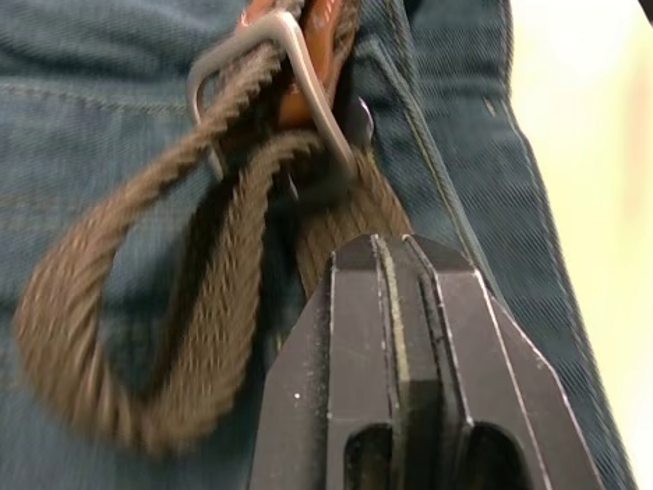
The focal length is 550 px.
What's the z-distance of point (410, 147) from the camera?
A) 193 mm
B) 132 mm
B) 132 mm

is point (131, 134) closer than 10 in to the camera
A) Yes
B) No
A) Yes

